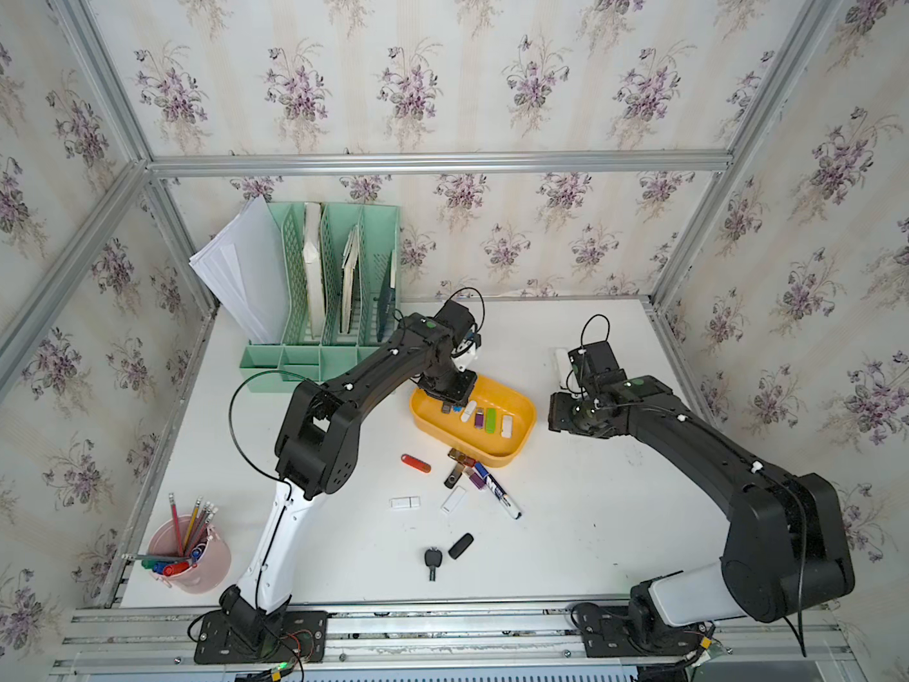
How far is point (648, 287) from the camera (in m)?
1.27
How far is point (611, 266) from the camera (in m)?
1.21
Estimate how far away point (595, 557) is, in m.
0.83
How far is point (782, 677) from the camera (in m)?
0.72
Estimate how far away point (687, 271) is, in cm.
117.1
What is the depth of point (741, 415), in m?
0.99
